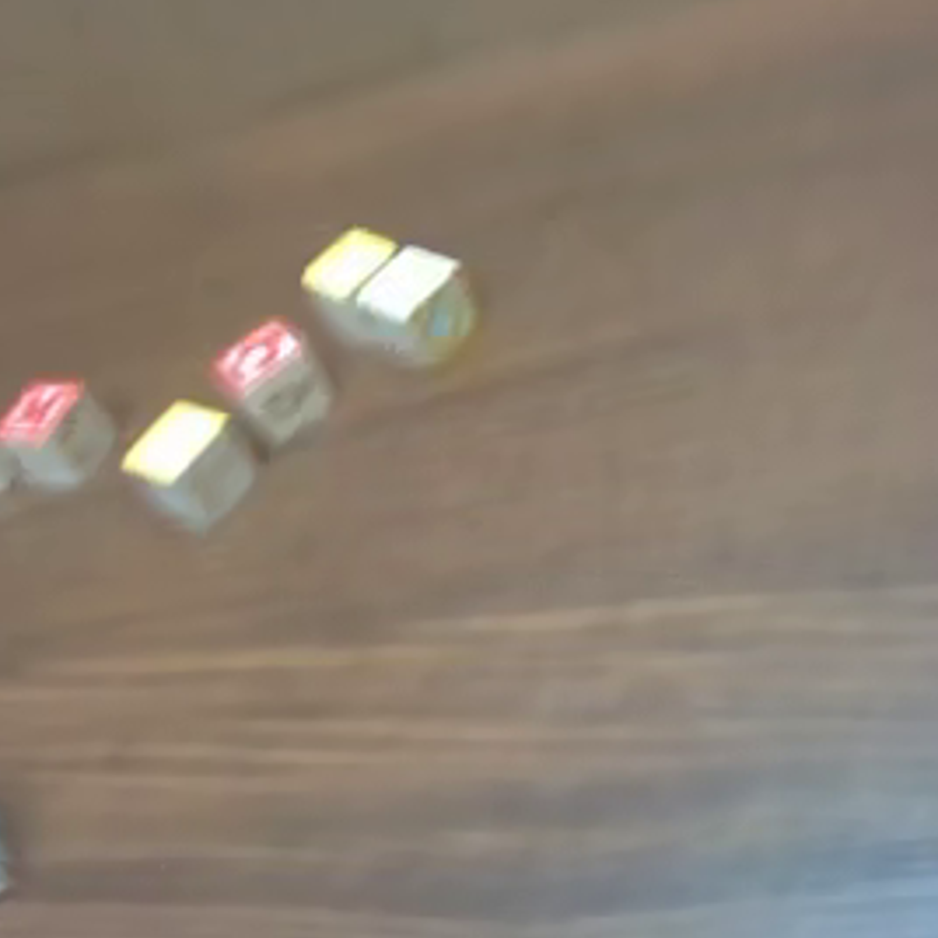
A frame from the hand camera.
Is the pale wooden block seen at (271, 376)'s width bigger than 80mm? No
